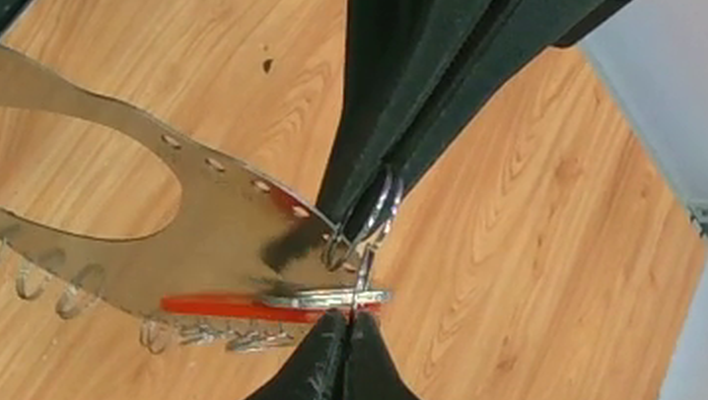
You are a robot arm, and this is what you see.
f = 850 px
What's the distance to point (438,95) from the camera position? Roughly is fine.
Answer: Roughly 16 cm from the viewpoint.
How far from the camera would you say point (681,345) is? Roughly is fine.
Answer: About 91 cm.
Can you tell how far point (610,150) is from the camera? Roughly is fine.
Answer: Looks like 82 cm.
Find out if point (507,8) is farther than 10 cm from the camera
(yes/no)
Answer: yes
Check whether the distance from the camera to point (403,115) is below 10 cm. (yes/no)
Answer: no
